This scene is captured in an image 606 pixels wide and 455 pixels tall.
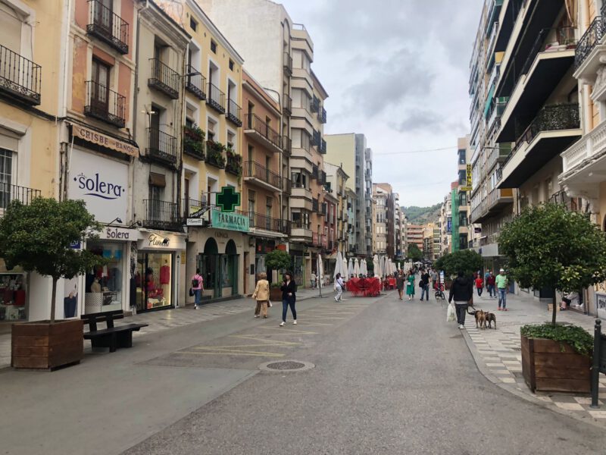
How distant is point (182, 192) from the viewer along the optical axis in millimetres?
23094

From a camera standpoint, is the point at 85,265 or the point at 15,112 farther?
the point at 15,112

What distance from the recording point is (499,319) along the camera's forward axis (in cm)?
1664

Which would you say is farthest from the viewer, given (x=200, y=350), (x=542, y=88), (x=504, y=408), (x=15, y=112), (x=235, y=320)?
(x=542, y=88)

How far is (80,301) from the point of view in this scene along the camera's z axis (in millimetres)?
15922

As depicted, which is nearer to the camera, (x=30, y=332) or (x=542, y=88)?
(x=30, y=332)

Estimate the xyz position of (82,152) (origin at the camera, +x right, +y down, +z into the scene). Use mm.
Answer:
(-7581, -2562, 16125)

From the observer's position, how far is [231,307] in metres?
22.1

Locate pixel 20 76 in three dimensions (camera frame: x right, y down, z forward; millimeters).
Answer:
(-8282, -4424, 13750)

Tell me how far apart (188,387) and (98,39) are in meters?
14.4

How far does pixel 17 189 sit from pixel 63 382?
8221 millimetres

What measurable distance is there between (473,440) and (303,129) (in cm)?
3787

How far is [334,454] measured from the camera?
4.42 meters

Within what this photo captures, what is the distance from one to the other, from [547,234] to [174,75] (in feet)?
63.6

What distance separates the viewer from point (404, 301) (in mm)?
25969

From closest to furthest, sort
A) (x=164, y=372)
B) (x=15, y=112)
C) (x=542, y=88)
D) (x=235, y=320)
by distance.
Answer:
(x=164, y=372) → (x=15, y=112) → (x=235, y=320) → (x=542, y=88)

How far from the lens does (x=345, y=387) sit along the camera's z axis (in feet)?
22.7

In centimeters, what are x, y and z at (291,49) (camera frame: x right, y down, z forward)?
(-101, -1528, 4041)

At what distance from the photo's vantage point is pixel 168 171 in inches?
850

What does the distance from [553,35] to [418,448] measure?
2196 cm

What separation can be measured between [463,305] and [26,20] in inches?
616

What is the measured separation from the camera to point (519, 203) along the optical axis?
2973 cm

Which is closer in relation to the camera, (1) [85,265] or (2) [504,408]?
(2) [504,408]
